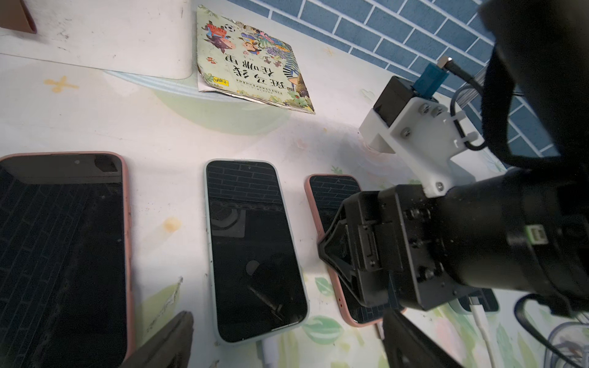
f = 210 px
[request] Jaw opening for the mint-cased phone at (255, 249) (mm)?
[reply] 72 mm
